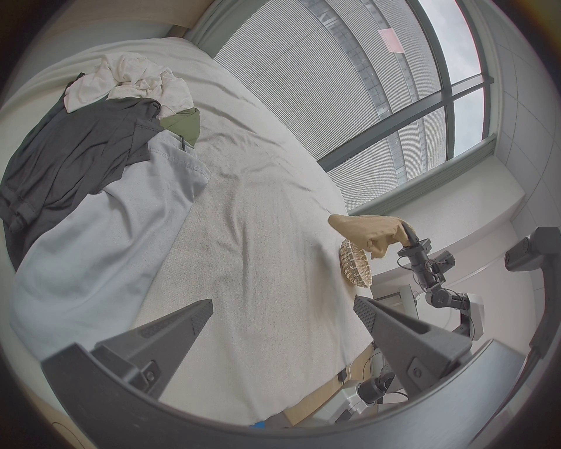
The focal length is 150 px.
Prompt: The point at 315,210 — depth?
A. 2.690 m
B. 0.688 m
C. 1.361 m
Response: B. 0.688 m

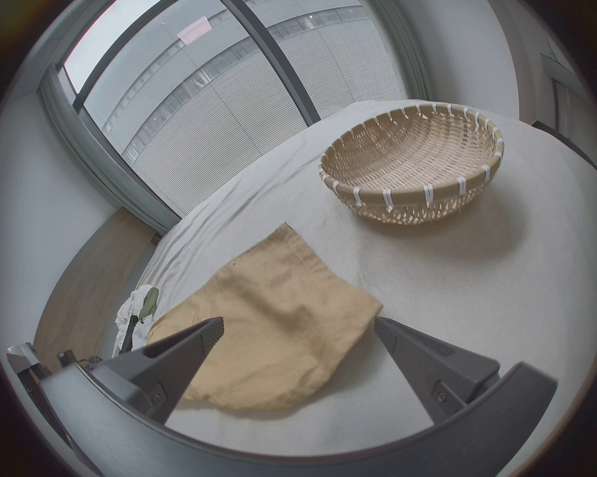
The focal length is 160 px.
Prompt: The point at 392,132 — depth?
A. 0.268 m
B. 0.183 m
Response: A. 0.268 m

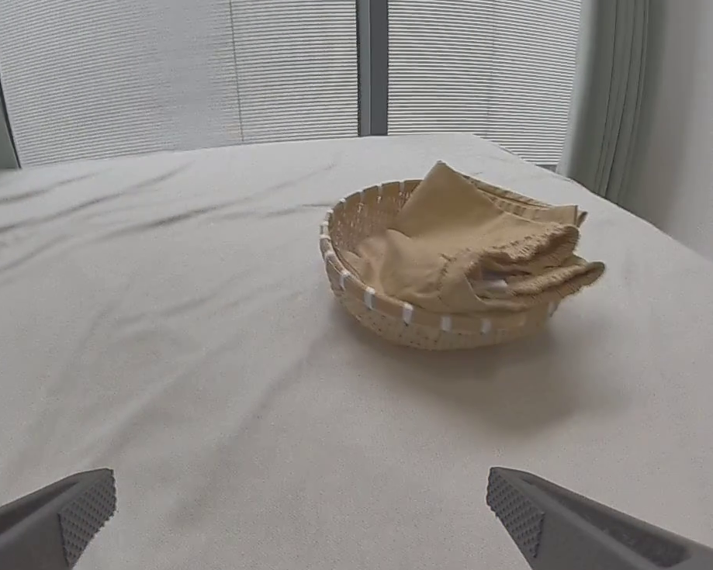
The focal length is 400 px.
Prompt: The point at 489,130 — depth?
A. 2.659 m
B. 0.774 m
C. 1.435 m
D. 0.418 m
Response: C. 1.435 m

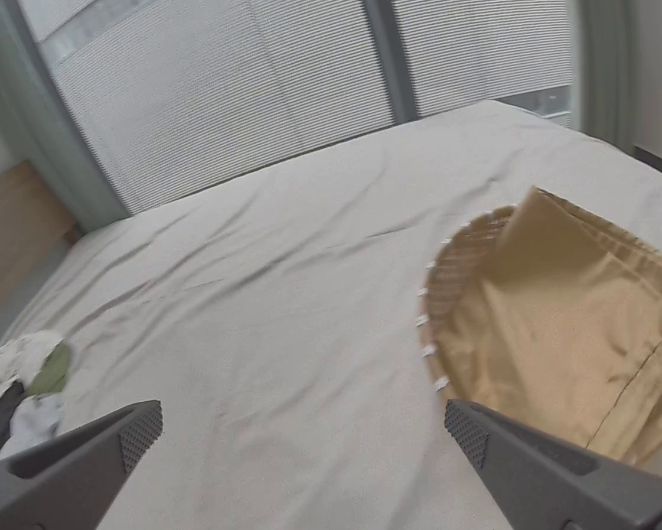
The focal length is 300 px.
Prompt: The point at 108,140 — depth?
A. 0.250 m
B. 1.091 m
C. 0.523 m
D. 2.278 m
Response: B. 1.091 m

